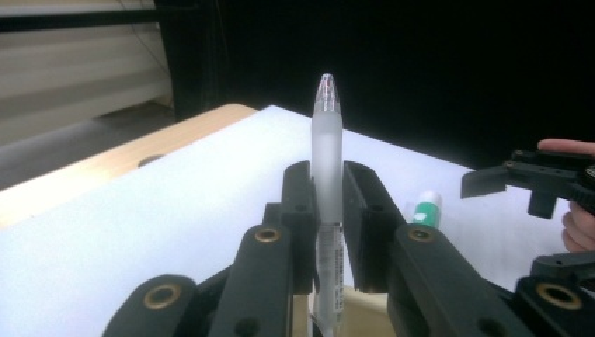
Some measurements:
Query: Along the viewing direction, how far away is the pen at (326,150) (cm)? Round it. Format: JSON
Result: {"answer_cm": 9}
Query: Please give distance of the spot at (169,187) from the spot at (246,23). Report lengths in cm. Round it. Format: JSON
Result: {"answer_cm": 103}
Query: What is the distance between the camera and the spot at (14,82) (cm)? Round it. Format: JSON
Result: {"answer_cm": 112}
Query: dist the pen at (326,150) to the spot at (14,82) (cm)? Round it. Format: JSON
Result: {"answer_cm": 150}
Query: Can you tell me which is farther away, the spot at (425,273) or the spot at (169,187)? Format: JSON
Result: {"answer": "spot at (169,187)"}
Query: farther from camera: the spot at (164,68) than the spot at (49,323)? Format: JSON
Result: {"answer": true}
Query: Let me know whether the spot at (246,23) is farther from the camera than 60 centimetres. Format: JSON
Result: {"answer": true}
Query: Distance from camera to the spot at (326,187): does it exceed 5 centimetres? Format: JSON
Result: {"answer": true}
